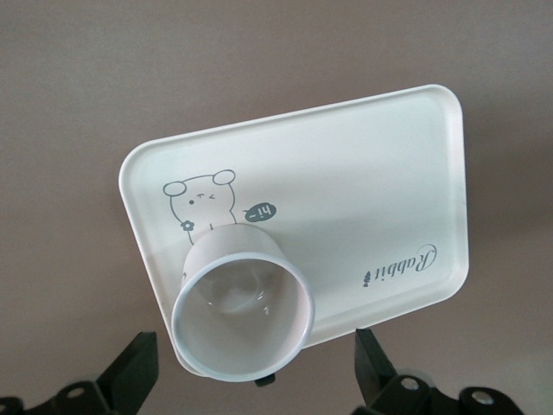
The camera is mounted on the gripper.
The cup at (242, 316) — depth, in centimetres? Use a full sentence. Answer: The camera is separated from the cup at (242, 316) by 29.1 cm.
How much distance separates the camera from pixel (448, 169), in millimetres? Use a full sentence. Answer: Pixel (448, 169) lies at roughly 330 mm from the camera.
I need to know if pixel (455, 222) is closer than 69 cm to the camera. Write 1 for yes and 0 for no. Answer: 1
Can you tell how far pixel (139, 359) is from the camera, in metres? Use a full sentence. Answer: From where the picture was taken, pixel (139, 359) is about 0.131 m away.
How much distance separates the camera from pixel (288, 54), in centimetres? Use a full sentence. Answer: Measured from the camera, pixel (288, 54) is 27.3 cm away.
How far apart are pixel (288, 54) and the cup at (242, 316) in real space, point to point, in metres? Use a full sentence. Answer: A string stretched from pixel (288, 54) to the cup at (242, 316) would measure 0.225 m.
